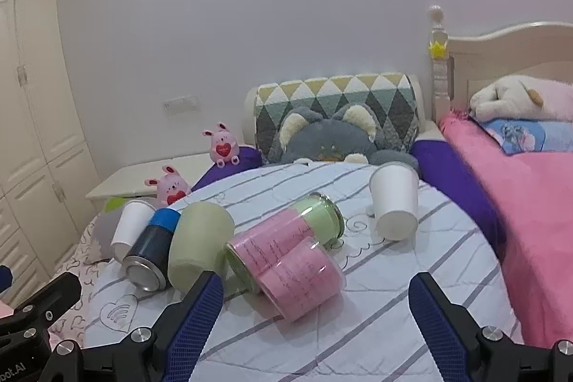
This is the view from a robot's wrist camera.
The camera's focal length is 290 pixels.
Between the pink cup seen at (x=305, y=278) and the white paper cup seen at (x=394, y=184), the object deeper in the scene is the white paper cup.
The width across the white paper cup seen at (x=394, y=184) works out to 56 millimetres.
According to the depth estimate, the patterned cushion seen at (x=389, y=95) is 1054 millimetres from the camera.
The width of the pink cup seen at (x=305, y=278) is 67 millimetres.
